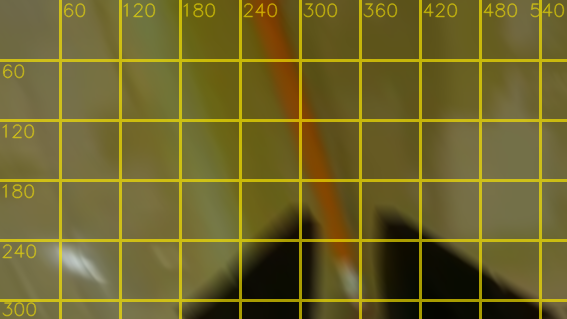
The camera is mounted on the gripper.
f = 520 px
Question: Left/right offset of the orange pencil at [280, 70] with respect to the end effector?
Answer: Left: 0.019m

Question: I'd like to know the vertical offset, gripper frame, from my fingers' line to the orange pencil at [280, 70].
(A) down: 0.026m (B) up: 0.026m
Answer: B

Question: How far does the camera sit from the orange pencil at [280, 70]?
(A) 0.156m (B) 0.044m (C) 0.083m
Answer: A

